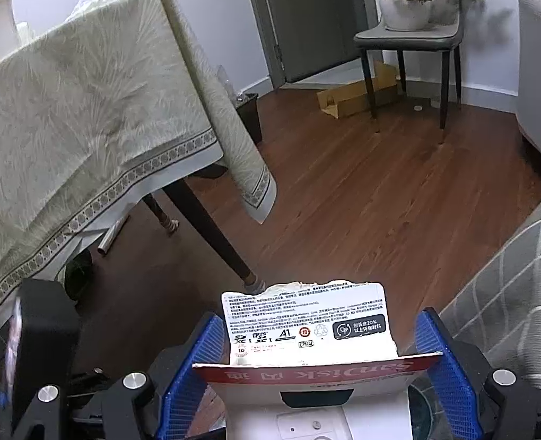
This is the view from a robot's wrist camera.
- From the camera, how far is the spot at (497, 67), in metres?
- 1.148 metres
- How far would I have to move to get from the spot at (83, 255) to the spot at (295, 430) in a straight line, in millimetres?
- 1250 millimetres
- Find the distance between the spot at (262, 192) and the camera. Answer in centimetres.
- 55.4 centimetres
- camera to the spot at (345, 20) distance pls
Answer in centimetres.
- 223.1 centimetres
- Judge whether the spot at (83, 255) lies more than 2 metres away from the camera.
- no
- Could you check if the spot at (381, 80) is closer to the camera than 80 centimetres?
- no
